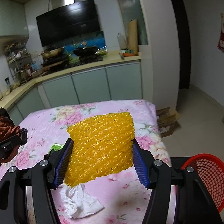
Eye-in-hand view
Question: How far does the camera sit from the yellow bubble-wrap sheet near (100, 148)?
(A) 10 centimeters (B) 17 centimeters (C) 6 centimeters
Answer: A

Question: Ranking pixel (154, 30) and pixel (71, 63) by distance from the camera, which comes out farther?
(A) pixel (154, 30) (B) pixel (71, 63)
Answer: B

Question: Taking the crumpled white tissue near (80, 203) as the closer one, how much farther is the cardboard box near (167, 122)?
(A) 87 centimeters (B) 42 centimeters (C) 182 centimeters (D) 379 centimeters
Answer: A

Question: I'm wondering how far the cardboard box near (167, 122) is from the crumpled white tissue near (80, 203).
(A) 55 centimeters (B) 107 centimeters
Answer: B

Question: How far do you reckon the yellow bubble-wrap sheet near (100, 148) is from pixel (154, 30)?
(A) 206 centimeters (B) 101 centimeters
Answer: B

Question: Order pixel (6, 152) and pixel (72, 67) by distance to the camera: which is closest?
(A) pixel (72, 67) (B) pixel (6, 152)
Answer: B

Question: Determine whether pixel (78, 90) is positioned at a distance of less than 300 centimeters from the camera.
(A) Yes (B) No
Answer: A

